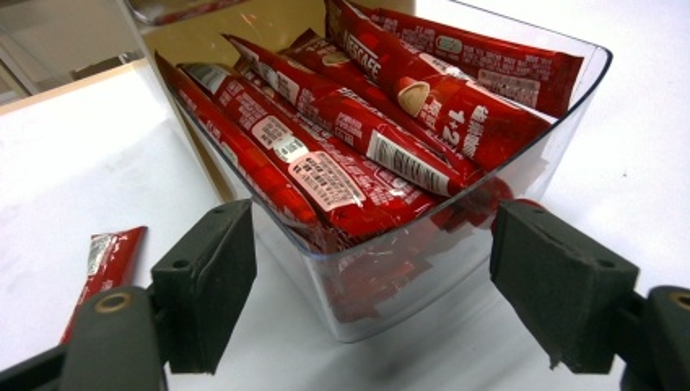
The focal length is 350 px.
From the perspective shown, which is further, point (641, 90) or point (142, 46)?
point (641, 90)

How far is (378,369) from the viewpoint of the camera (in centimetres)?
12.9

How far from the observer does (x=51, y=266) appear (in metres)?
0.185

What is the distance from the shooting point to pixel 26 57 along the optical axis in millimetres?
1246

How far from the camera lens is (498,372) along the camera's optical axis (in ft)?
0.406

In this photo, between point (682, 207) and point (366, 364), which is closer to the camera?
point (366, 364)

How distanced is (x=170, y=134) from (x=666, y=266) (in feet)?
0.966

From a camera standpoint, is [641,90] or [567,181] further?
[641,90]

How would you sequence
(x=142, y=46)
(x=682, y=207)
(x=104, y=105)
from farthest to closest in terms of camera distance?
(x=104, y=105) → (x=682, y=207) → (x=142, y=46)

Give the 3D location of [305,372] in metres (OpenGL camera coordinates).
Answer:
(-0.015, -0.066, -0.132)

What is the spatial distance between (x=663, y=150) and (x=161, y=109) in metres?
0.337

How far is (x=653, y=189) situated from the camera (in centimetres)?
16.9

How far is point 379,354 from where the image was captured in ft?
0.436

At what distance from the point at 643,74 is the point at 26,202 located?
416 mm

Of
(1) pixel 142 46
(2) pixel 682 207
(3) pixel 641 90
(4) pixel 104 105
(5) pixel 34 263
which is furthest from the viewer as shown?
(4) pixel 104 105

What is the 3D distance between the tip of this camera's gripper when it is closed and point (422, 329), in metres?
0.055

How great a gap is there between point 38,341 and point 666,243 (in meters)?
0.276

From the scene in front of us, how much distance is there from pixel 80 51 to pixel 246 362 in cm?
161.6

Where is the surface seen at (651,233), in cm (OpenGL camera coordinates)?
(13.4, -1.7, -15.3)

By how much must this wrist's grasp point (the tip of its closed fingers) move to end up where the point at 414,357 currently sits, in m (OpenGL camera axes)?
(0.016, -0.052, -0.017)

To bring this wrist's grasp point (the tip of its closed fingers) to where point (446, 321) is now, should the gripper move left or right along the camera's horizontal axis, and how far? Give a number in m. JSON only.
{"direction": "right", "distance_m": 0.030}

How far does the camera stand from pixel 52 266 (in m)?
0.185

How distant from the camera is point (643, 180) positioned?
6.83 inches

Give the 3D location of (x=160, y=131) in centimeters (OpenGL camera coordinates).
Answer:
(-14.0, 4.9, -26.6)

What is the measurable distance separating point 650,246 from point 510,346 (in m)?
0.079

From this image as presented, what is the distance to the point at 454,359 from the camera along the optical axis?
12.8cm

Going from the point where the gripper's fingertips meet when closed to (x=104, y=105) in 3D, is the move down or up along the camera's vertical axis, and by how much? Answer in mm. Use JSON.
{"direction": "up", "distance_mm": 87}
